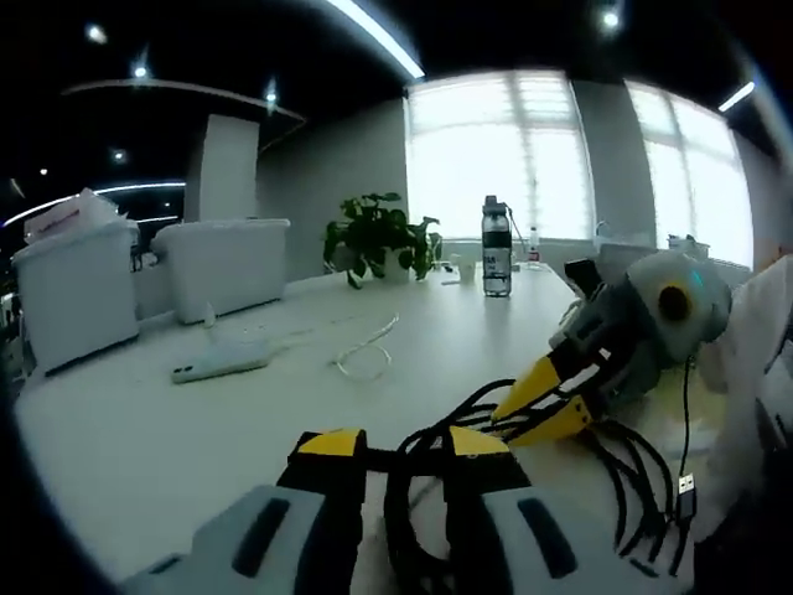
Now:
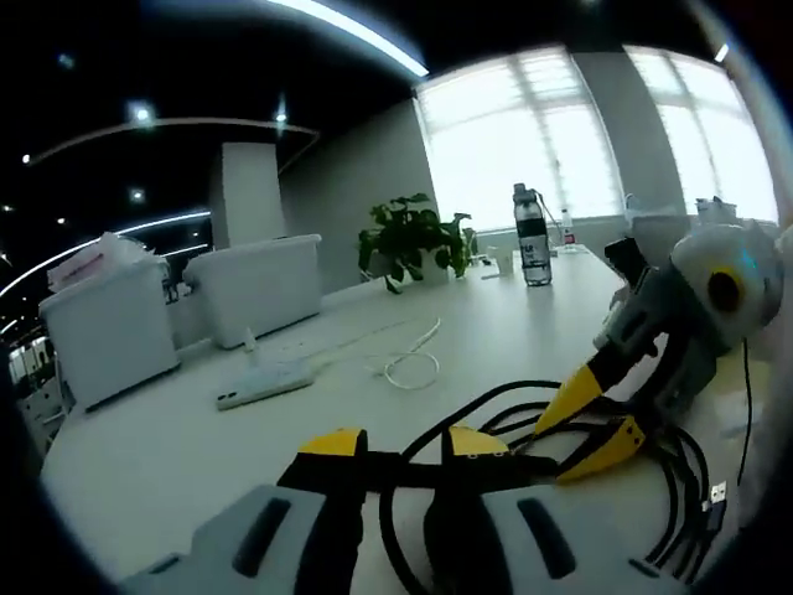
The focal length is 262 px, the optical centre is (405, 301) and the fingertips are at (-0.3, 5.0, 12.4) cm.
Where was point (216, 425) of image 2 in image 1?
[172, 398]
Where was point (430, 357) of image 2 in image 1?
[383, 351]
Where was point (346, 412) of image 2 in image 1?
[299, 396]
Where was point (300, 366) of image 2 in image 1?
[258, 348]
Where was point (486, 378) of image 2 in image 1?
[436, 377]
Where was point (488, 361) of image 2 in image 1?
[441, 362]
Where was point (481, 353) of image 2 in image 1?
[434, 354]
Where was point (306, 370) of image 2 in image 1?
[264, 352]
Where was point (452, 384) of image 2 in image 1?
[403, 380]
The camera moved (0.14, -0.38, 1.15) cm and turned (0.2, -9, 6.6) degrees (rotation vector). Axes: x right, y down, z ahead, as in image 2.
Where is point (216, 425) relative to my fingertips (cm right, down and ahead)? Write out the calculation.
Same point in image 1: (172, 398)
Lens distortion: too large to triangulate
Depth ≈ 21.9 cm
Right of the camera ≈ -22.1 cm
Down from the camera ≈ 14.4 cm
From the fingertips = (right, down, depth) − fingertips = (-22.1, 14.4, 21.9) − (-0.3, 5.0, 12.4) = (-21.8, 9.4, 9.5) cm
Would closing now pinch that exact spot? no
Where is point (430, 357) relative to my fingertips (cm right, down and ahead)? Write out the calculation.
Same point in image 1: (383, 351)
Lens distortion: small
Corrected for the turn = (383, 351) rotated by (-0.2, 9, -6.6) degrees = (430, 352)
Shift in y = 352 − 357 = -5 px, too small to triangulate
Depth ≈ 32.7 cm
Right of the camera = (x − centre x) × depth ÷ focal length = (430 − 405) × 32.7 ÷ 262 = 3.1 cm
Down from the camera = (y − centre y) × depth ÷ focal length = (357 − 301) × 32.7 ÷ 262 = 7.0 cm
From the fingertips = (right, down, depth) − fingertips = (3.1, 7.0, 32.7) − (-0.3, 5.0, 12.4) = (3.4, 2.0, 20.3) cm
Would closing now pinch that exact spot? no
